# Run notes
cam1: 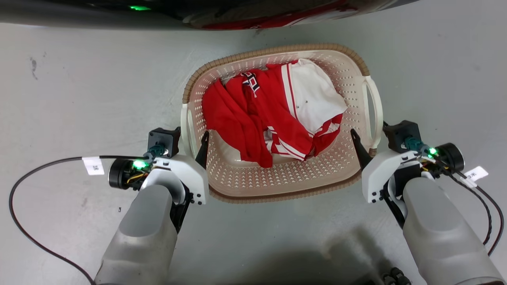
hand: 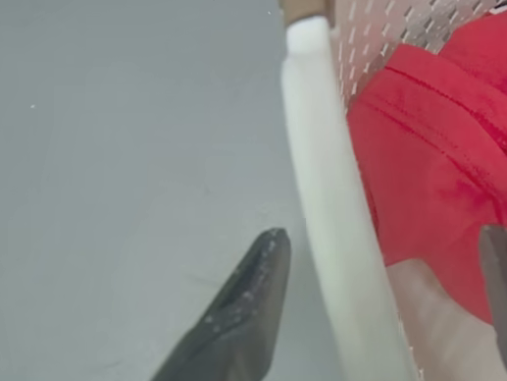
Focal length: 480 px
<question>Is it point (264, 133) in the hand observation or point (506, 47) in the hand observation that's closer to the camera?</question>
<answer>Point (506, 47) in the hand observation.</answer>
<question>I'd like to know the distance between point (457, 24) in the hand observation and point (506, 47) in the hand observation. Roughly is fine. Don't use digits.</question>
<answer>Twenty-six millimetres.</answer>
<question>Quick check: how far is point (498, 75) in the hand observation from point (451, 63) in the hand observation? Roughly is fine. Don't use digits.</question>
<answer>Twenty-three millimetres.</answer>
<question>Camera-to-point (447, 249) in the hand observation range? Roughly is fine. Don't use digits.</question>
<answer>One hundred seventy-seven millimetres.</answer>
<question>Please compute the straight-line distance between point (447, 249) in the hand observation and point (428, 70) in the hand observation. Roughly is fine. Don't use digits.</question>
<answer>Seventy-two millimetres.</answer>
